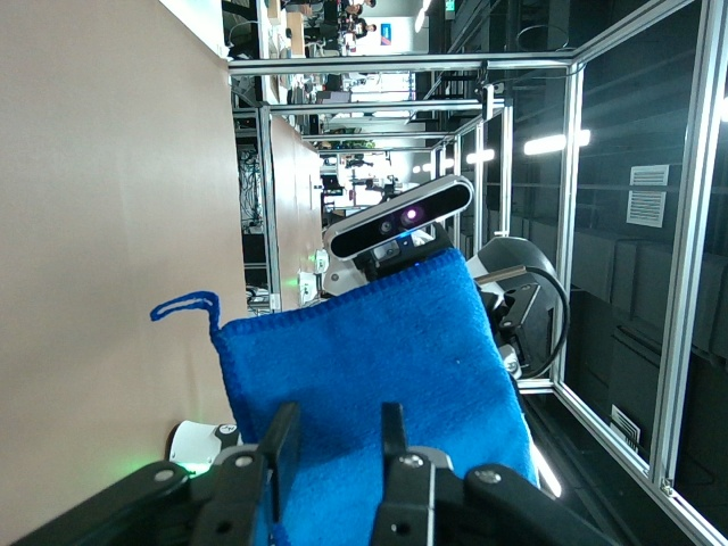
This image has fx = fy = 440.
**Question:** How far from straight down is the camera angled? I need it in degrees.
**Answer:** 90°

